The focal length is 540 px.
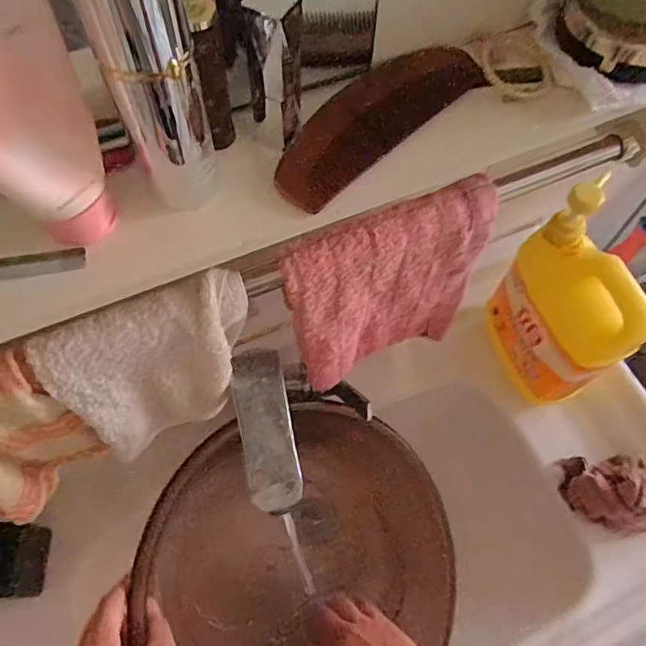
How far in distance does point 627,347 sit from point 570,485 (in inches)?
7.63

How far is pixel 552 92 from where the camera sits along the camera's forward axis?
32.9cm

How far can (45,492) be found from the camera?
0.455 meters

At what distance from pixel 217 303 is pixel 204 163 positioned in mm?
98

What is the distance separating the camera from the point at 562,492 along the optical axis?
0.597 m

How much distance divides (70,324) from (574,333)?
1.398 feet

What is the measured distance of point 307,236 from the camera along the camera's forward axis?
369 mm

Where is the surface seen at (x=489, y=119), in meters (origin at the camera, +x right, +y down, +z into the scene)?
(0.101, -0.124, 0.330)

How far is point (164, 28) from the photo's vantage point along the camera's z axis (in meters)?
0.218

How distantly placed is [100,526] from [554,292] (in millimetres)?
543

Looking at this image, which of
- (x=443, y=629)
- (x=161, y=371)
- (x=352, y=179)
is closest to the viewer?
(x=352, y=179)

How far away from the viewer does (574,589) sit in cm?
56.0

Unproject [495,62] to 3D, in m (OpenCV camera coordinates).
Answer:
(0.108, -0.163, 0.340)

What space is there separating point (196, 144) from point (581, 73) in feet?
0.781

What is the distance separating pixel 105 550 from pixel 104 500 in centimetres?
5.3

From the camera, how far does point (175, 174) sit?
281 mm

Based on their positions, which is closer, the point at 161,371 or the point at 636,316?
the point at 161,371

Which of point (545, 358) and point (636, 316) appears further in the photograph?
point (545, 358)

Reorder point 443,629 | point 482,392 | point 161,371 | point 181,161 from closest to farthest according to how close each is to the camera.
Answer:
1. point 181,161
2. point 161,371
3. point 443,629
4. point 482,392

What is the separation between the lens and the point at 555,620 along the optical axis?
548 millimetres

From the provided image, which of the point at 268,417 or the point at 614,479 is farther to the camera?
the point at 614,479

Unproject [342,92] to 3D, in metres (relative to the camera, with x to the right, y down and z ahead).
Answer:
(0.012, -0.138, 0.326)

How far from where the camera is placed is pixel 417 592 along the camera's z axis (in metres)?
0.577
